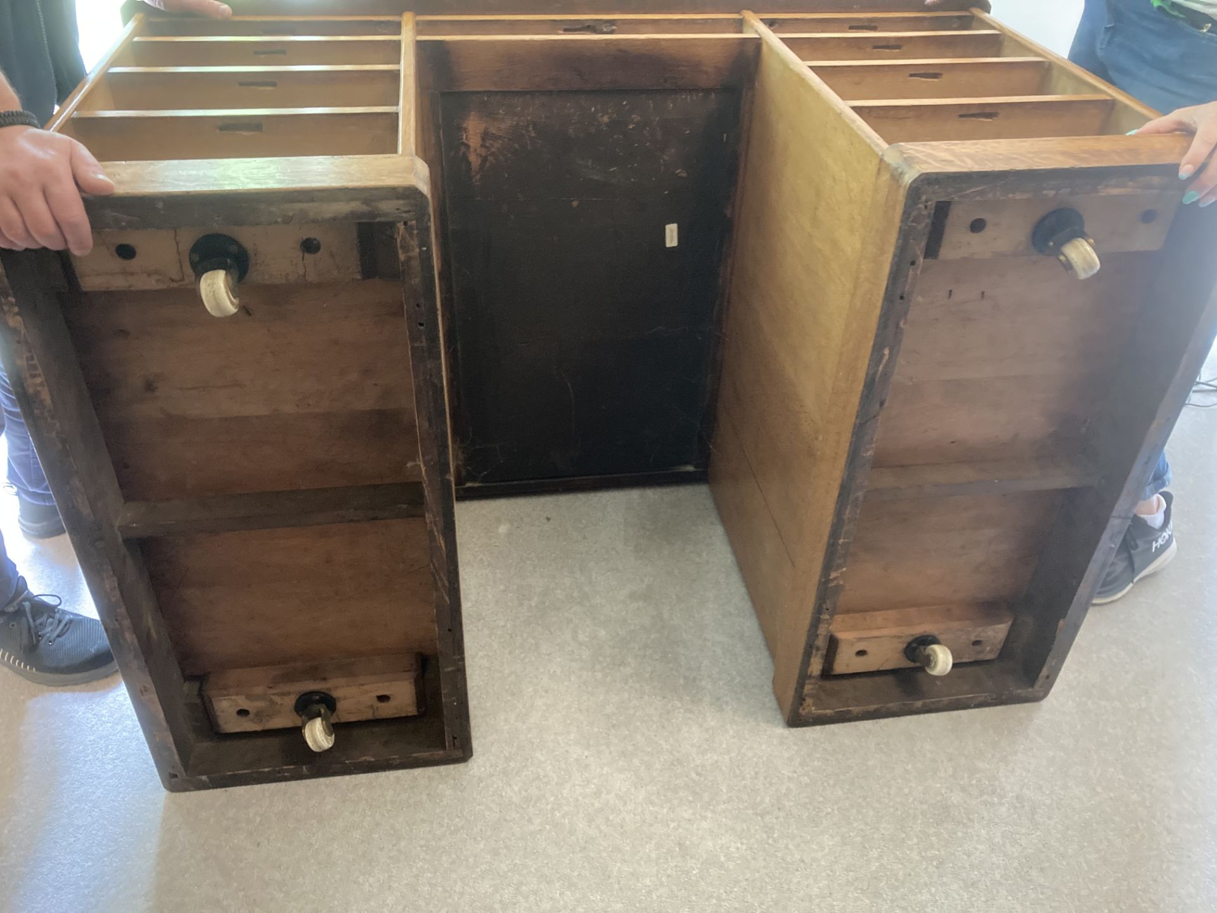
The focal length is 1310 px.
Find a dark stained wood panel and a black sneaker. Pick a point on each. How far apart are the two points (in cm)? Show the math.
Dark stained wood panel: pixel (584, 276), depth ~ 185.9 cm
Black sneaker: pixel (1138, 555), depth ~ 192.1 cm
Difference in the image plane ~ 90.7 cm
Depth difference = 192.1 - 185.9 = 6.2 cm
Distance = sqrt(difference in the image plane**2 + depth difference**2) = sqrt(90.7**2 + 6.2**2) = 90.9 cm
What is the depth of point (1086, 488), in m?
1.607
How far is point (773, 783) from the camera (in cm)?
165.0
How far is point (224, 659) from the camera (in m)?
1.634
